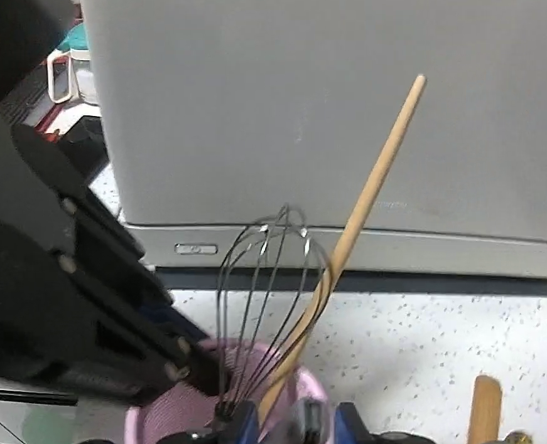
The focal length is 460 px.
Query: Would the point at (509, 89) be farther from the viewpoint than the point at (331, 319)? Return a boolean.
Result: false
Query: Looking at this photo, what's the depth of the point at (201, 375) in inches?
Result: 7.6 in
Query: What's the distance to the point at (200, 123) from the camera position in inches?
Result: 10.1 in
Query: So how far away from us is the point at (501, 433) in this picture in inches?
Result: 10.8 in
